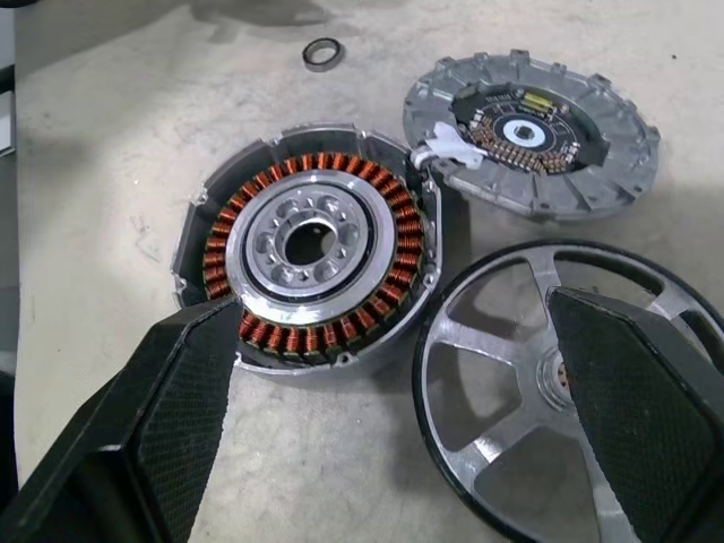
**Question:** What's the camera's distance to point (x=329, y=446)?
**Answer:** Around 13.5 centimeters.

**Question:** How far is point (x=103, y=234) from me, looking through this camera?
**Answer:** Around 18.5 centimeters.

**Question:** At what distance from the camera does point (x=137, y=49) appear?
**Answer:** Around 24.2 centimeters.

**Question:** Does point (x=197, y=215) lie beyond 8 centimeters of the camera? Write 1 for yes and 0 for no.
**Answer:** 1

